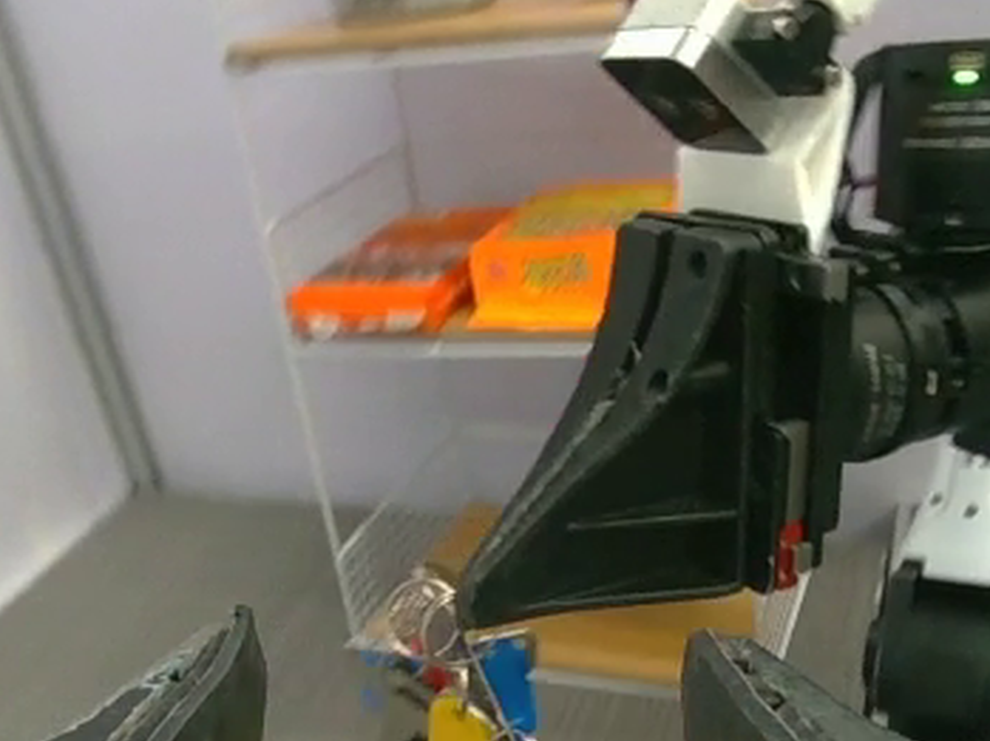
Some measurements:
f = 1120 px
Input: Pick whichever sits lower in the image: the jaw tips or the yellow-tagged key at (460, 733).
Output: In the image, the yellow-tagged key at (460, 733) appears lower than the jaw tips.
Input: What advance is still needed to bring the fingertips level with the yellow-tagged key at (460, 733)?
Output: It's 6.8 cm.
